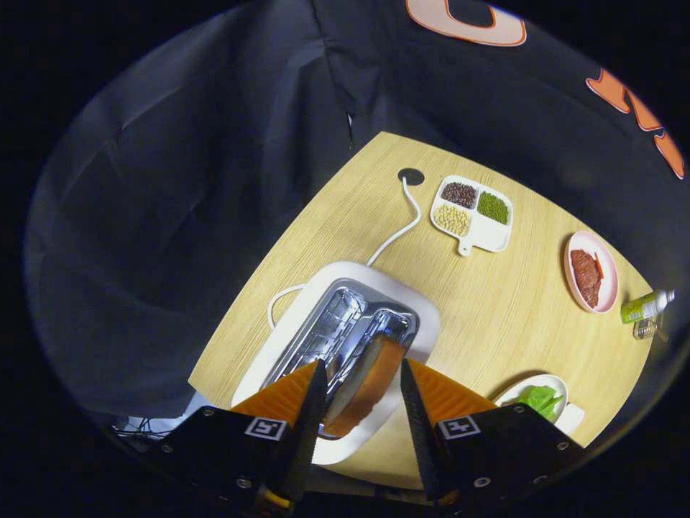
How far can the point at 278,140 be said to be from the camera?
655mm

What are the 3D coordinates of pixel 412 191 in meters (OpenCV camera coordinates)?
(0.132, -0.157, 0.443)

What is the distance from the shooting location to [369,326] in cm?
18.9

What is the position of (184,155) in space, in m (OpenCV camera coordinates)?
(-0.430, -0.315, 0.453)

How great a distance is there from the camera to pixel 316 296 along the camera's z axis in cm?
20.9

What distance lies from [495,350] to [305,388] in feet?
1.081

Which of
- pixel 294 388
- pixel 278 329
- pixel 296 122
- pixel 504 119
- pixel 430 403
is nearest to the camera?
pixel 430 403

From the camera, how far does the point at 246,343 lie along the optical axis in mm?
353

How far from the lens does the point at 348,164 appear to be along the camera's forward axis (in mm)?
502

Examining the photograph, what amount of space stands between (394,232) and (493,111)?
1.568 ft

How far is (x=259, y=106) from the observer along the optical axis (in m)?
0.520

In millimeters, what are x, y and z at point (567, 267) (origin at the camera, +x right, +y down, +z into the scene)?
(428, 12, 304)

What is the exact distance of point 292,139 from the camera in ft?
2.212

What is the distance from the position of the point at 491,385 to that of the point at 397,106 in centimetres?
92.3

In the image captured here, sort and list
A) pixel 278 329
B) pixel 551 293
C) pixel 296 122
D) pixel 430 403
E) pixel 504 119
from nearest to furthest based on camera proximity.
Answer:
1. pixel 430 403
2. pixel 278 329
3. pixel 551 293
4. pixel 504 119
5. pixel 296 122

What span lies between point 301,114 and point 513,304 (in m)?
0.805

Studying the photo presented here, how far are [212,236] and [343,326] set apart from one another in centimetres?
68.3

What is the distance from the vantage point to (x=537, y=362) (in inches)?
10.32

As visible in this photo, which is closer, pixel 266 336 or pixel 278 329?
pixel 278 329

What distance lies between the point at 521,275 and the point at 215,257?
0.876 meters

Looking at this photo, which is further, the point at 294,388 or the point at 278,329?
the point at 278,329

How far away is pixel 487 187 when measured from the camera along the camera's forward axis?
1.340 feet
